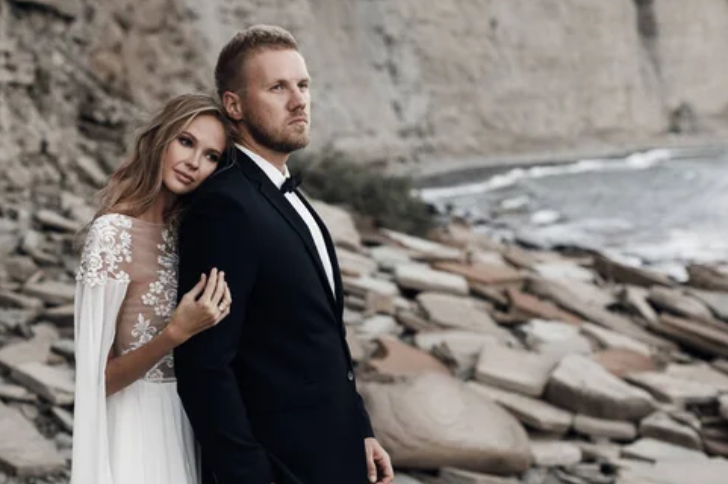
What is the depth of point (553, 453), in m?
5.281
